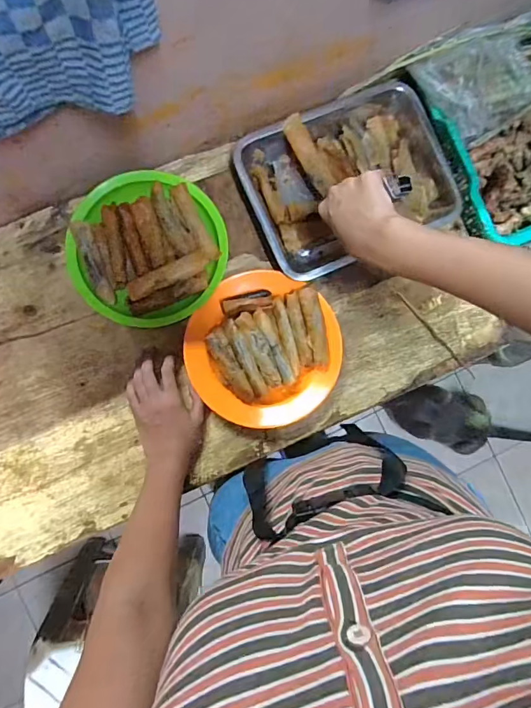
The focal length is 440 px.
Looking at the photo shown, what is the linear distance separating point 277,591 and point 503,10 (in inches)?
29.81

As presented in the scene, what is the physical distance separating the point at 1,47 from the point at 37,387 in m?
0.403

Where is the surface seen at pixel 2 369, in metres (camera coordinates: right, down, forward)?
(-0.357, 0.021, 0.593)

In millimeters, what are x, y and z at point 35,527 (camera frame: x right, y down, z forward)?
(-305, 230, 581)

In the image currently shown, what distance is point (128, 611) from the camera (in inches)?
13.69

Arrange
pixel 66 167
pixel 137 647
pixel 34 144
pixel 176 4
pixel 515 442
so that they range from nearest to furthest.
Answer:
pixel 137 647, pixel 176 4, pixel 34 144, pixel 66 167, pixel 515 442

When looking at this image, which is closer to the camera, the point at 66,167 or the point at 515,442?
the point at 66,167

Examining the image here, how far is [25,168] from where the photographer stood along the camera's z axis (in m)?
0.507

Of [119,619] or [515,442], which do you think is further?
[515,442]

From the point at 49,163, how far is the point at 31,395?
302 millimetres

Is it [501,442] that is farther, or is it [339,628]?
[501,442]

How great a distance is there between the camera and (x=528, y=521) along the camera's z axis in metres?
1.350

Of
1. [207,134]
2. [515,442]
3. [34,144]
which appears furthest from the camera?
[515,442]

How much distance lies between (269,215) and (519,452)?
120.9 cm

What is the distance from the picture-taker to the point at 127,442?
0.603 metres

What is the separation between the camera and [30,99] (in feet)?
1.301

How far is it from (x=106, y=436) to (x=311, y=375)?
298 millimetres

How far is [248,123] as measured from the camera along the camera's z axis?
2.056ft

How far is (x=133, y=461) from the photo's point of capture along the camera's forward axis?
604 mm

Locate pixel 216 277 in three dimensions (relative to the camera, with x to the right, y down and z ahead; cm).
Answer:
(-6.6, -10.4, 59.0)

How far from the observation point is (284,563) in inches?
10.55

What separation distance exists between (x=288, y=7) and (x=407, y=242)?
1.007ft

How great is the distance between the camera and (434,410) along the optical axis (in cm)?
126.0
